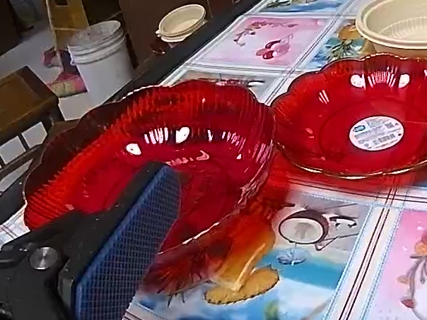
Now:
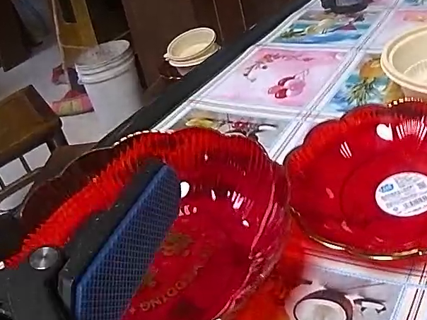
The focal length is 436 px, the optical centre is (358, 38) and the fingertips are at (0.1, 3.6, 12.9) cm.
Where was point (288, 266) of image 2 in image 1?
[274, 193]
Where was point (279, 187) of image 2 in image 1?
[266, 130]
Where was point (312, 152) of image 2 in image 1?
[294, 100]
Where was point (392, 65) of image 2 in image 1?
[366, 26]
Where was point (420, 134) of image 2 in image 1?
[389, 83]
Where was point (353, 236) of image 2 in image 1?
[329, 167]
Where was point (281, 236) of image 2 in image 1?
[268, 169]
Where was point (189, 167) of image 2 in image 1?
[189, 118]
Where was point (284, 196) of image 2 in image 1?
[270, 137]
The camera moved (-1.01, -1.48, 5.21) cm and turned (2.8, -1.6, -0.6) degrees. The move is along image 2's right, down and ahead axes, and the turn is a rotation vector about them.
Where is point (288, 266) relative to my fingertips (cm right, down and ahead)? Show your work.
Match in image 1: (274, 193)
Lens distortion: too large to triangulate
Depth ~ 23.6 cm
Right of the camera ~ -4.3 cm
Down from the camera ~ 13.9 cm
From the fingertips = (right, down, depth) - fingertips = (-4.3, 13.9, 23.6) - (0.1, 3.6, 12.9) = (-4.4, 10.3, 10.7) cm
Is that point where the fingertips would close? no
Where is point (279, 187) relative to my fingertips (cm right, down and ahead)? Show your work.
Match in image 1: (266, 130)
Lens distortion: too large to triangulate
Depth ~ 25.1 cm
Right of the camera ~ -4.8 cm
Down from the camera ~ 9.1 cm
From the fingertips = (right, down, depth) - fingertips = (-4.8, 9.1, 25.1) - (0.1, 3.6, 12.9) = (-4.9, 5.5, 12.2) cm
Is that point where the fingertips would close? no
